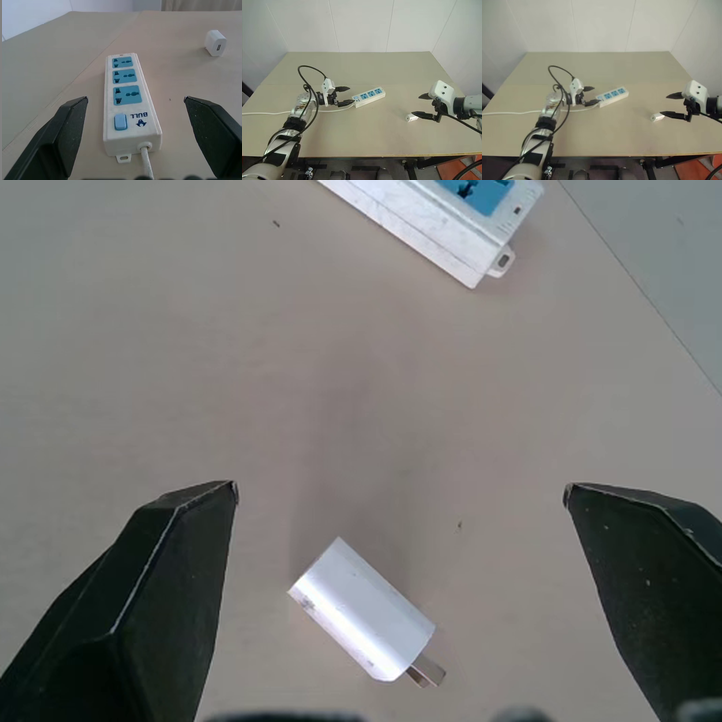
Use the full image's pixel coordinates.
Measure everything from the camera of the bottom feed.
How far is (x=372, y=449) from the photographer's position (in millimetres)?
239

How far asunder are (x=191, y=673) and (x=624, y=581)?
66 mm

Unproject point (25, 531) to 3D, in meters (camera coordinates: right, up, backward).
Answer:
(-0.120, -0.029, -0.191)

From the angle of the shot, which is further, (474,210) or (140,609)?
(474,210)

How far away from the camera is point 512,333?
0.288 m

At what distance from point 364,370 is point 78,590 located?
0.200 meters

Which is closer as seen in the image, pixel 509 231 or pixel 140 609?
pixel 140 609

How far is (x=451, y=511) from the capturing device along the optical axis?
0.787ft

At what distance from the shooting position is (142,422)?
0.213 metres

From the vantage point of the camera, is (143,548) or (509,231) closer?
(143,548)

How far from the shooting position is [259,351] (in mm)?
238

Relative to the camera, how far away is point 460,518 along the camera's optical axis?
240 millimetres

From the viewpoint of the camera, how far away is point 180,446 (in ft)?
0.702

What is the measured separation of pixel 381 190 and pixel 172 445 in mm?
155

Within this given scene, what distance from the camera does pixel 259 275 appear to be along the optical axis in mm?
251

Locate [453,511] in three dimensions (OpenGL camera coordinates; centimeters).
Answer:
(4.1, -2.7, -24.0)
